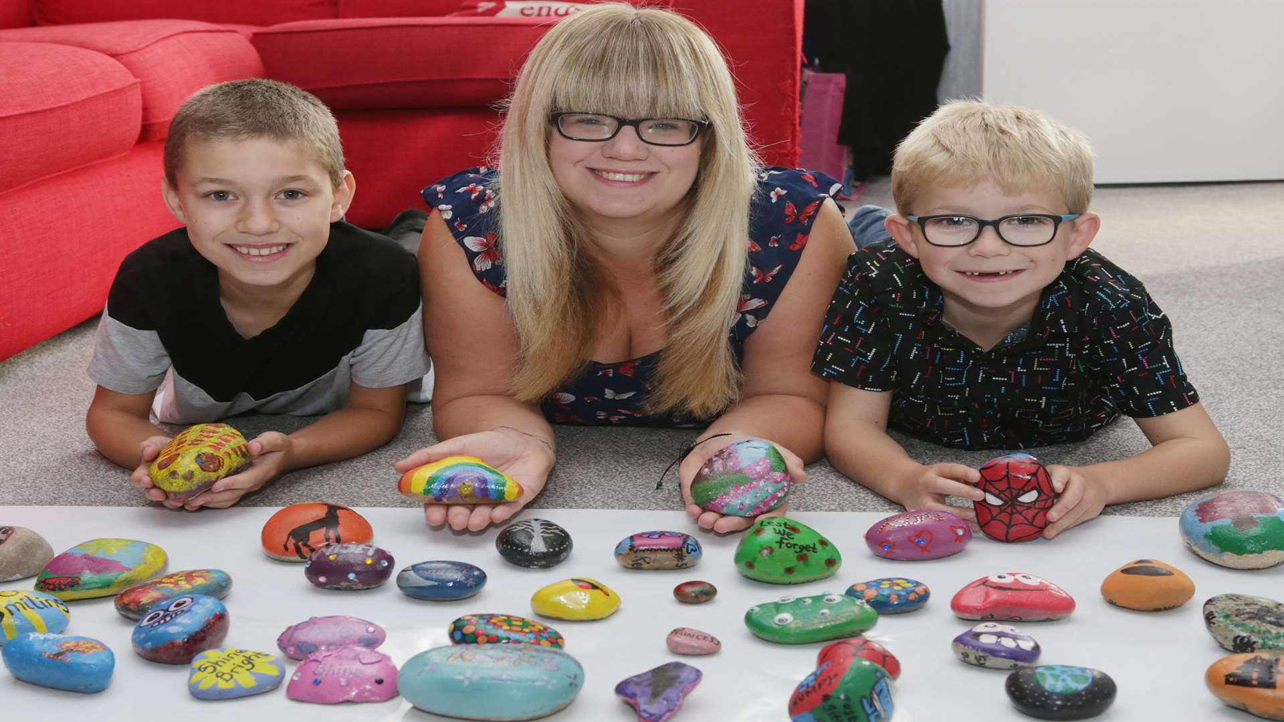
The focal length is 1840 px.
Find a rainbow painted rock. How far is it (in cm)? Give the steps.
Location: (100, 568)
Opposite edges: (36, 582), (164, 555)
Size in the image = sqrt((164 - 36)^2 + (582 - 555)^2) = 131 px
True size ≈ 8.4 cm
Depth = focal length * true size / size in the image = 1840 * 8.4 / 131 = 118.0 cm
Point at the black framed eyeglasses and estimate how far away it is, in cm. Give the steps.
Location: (1002, 226)
Opposite edges: (907, 217), (1080, 214)
Size in the image = sqrt((1080 - 907)^2 + (217 - 214)^2) = 173 px
True size ≈ 12.2 cm
Depth = focal length * true size / size in the image = 1840 * 12.2 / 173 = 129.8 cm
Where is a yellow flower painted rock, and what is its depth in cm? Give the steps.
Location: (576, 600)
Opposite edges: (530, 600), (619, 600)
Size in the image = 619 - 530 = 89 px
True size ≈ 5.5 cm
Depth = focal length * true size / size in the image = 1840 * 5.5 / 89 = 113.7 cm
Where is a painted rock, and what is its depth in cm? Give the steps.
Location: (491, 681)
Opposite edges: (397, 681), (583, 681)
Size in the image = 583 - 397 = 186 px
True size ≈ 10.3 cm
Depth = focal length * true size / size in the image = 1840 * 10.3 / 186 = 101.9 cm
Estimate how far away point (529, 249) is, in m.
1.393
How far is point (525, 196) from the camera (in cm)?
138.4
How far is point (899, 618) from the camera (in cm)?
113.2
